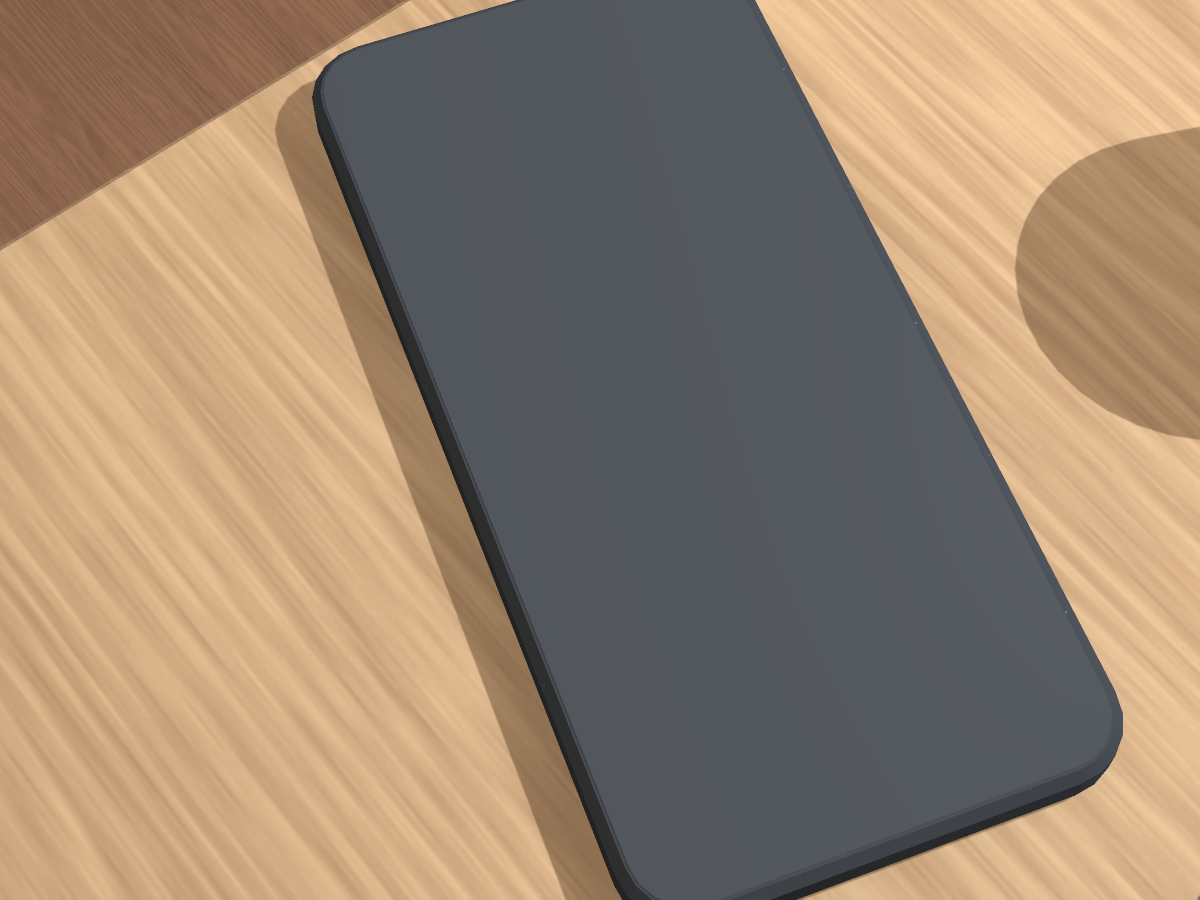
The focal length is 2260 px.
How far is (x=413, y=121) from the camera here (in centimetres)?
36.6

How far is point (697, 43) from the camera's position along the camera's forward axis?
374 mm

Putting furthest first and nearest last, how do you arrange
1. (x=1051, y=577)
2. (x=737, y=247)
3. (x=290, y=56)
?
1. (x=290, y=56)
2. (x=737, y=247)
3. (x=1051, y=577)

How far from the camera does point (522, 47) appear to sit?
0.373 meters

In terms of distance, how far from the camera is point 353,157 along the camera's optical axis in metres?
0.362

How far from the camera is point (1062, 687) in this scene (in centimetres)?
32.0

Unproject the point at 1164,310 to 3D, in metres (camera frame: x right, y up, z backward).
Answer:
(0.090, 0.022, -0.360)

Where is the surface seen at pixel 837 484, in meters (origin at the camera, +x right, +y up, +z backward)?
(0.035, -0.005, -0.335)

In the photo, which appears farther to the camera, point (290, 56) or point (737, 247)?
point (290, 56)

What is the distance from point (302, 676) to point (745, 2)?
136 millimetres

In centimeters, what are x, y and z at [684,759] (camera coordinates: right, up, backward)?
(1.2, -4.3, -31.5)

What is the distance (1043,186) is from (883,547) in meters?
0.077

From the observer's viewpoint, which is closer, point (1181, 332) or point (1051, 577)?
point (1051, 577)

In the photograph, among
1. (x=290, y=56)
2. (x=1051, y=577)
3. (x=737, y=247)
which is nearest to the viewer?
(x=1051, y=577)

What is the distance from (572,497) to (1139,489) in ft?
0.285

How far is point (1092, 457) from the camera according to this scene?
1.138 feet

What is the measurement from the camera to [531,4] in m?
0.377

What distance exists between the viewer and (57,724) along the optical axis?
325mm

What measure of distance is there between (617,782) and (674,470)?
0.162 ft

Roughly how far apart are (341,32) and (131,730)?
1.293m

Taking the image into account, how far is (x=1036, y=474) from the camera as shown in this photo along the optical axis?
345 mm

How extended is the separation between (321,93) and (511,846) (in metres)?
0.129
